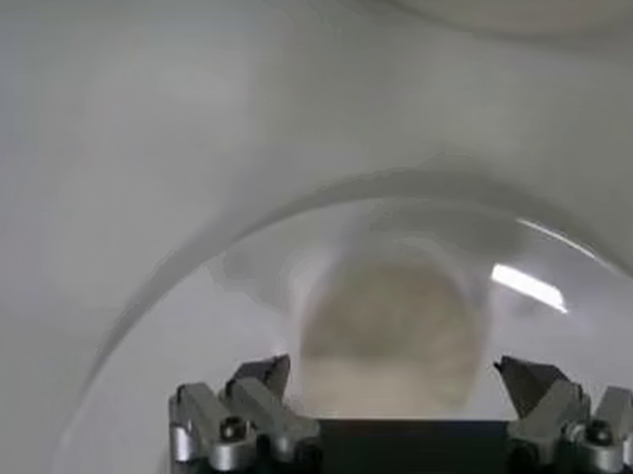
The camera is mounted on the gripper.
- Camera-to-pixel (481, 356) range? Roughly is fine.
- 25 cm
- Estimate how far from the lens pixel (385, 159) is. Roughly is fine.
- 28 cm
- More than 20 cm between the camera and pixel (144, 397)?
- Yes
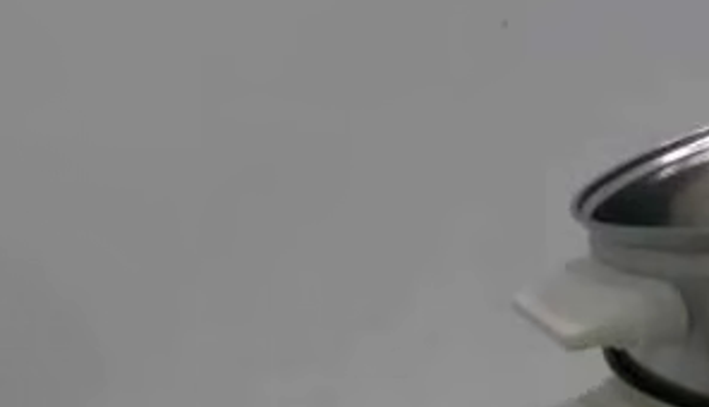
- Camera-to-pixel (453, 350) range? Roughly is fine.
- 67 cm
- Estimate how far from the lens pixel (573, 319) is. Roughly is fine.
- 31 cm
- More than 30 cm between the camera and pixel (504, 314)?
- Yes
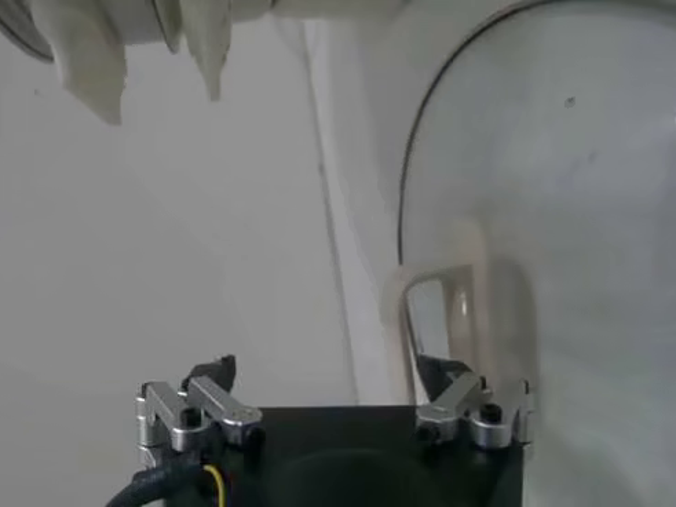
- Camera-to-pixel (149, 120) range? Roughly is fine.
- 52 cm
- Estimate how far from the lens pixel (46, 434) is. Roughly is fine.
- 51 cm
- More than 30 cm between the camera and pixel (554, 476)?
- No
